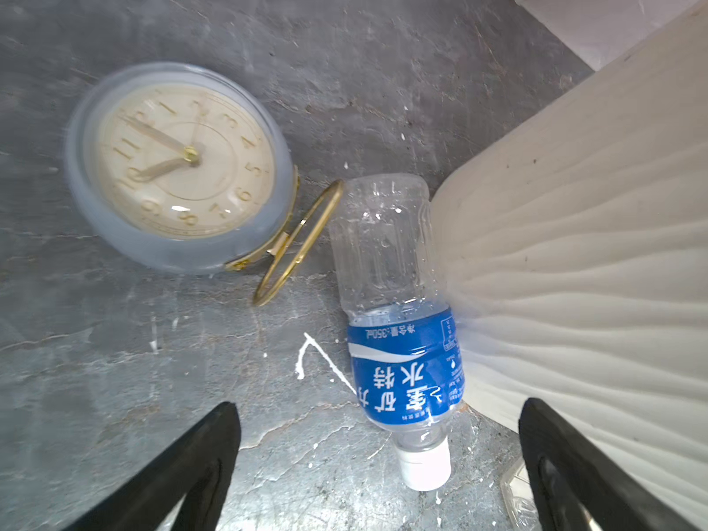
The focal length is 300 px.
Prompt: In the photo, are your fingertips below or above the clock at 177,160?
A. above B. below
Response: B

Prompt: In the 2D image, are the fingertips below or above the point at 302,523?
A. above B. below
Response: A

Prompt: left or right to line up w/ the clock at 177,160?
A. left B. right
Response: A

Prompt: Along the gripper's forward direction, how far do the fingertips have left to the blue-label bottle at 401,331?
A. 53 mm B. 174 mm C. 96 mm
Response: A

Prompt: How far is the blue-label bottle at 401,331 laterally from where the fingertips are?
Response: Right by 11 mm

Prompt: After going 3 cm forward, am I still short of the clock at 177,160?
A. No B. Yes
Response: B

